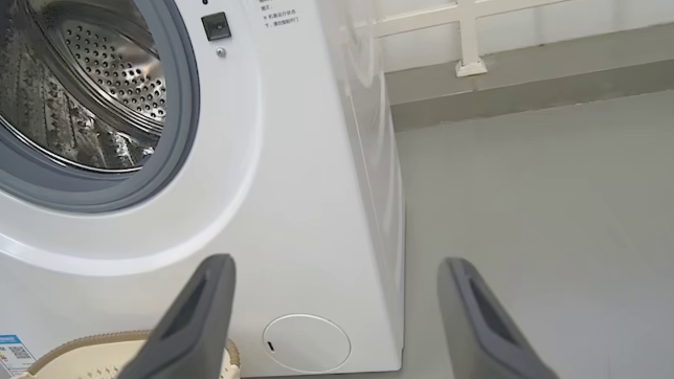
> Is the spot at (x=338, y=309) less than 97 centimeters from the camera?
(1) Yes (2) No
1
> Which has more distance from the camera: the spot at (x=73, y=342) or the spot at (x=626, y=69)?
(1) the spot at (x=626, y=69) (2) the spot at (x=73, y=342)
1
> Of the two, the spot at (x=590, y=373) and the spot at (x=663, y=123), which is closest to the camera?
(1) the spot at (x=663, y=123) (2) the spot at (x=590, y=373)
2
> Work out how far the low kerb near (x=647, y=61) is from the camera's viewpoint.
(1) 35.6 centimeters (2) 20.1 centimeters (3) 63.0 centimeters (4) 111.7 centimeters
4
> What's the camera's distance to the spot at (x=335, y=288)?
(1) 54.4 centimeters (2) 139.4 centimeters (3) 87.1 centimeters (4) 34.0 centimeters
1
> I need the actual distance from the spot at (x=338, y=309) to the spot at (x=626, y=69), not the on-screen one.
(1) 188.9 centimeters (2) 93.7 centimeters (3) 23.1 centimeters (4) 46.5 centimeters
2
